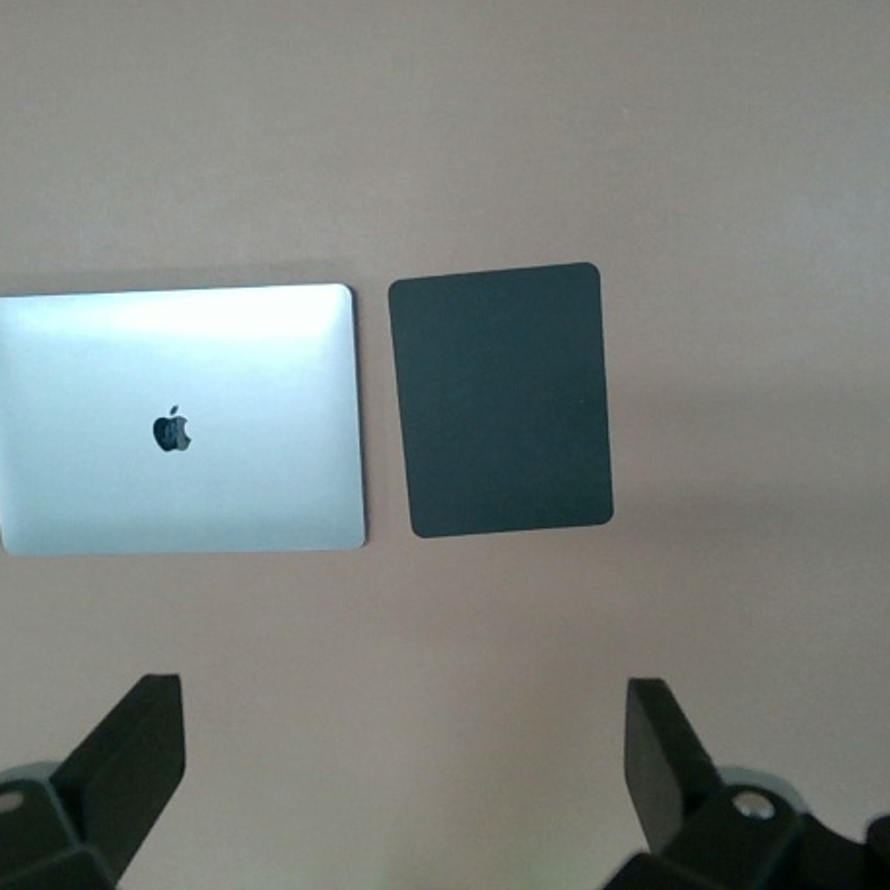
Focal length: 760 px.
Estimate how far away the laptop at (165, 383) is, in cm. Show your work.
Actual size ≈ 21.0 cm
Opposite edges: (162, 292), (173, 552)
Size in the image = √((173 − 162)² + (552 − 292)²) = 260 px
Distance from the camera = focal length × actual size ÷ size in the image = 760 × 21.0 ÷ 260 = 61.4 cm
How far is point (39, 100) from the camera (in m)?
0.571
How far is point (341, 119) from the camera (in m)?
0.568
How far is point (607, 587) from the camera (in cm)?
62.0
